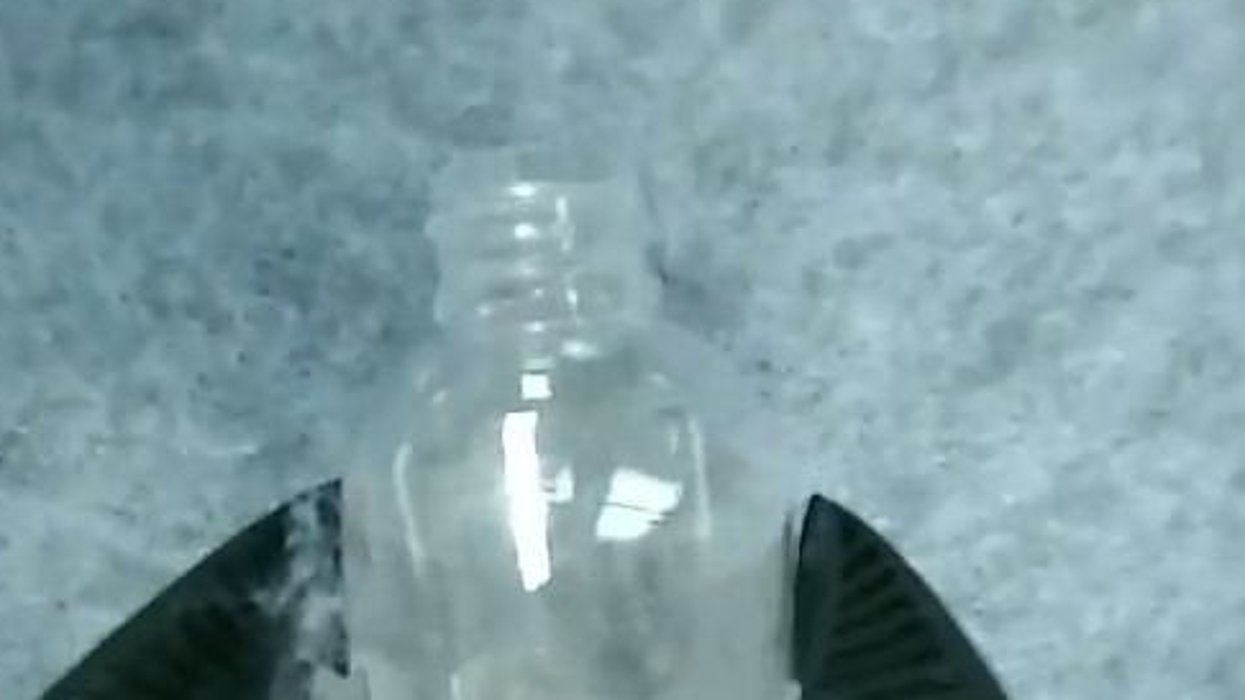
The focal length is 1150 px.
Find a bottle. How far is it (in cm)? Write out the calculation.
Pixel: (569, 555)
Endpoints: (344, 548), (784, 531)
Size in the image = √((784 - 344)² + (548 - 531)²) = 440 px
Real size ≈ 4.6 cm
Depth = focal length · real size / size in the image = 1150 · 4.6 / 440 = 12.0 cm
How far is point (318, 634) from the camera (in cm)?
10.7
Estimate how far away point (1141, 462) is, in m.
0.13
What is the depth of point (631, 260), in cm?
11.7
